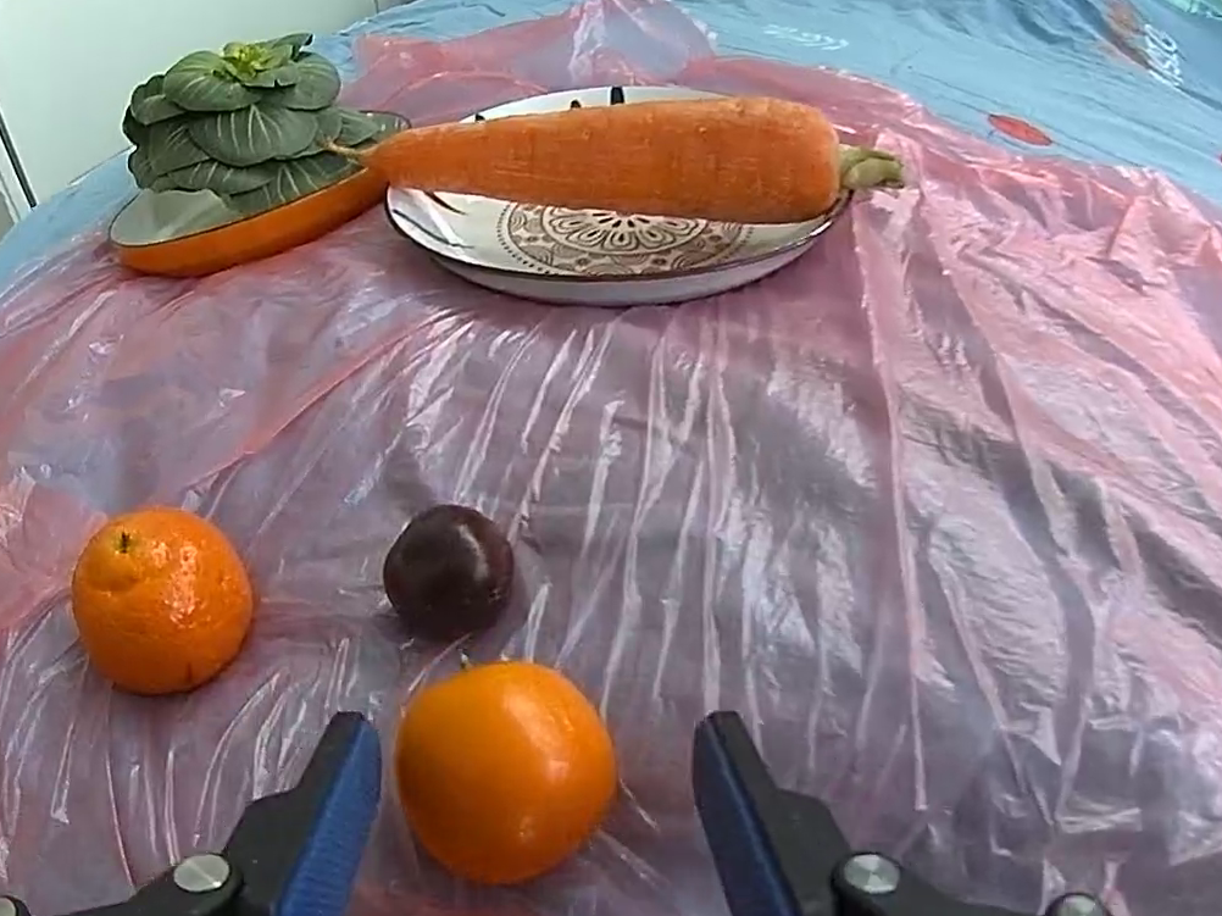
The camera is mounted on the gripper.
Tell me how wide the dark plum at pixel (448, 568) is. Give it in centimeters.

Just about 2.9 cm.

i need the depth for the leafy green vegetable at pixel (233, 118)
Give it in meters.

0.299 m or so.

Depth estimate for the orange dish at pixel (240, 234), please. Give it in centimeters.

I'd estimate 29.5 cm.

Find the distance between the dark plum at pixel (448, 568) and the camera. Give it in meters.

Its depth is about 0.154 m.

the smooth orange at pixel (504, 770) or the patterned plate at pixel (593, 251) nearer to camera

The smooth orange, it seems.

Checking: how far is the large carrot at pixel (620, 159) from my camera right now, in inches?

9.7 in.

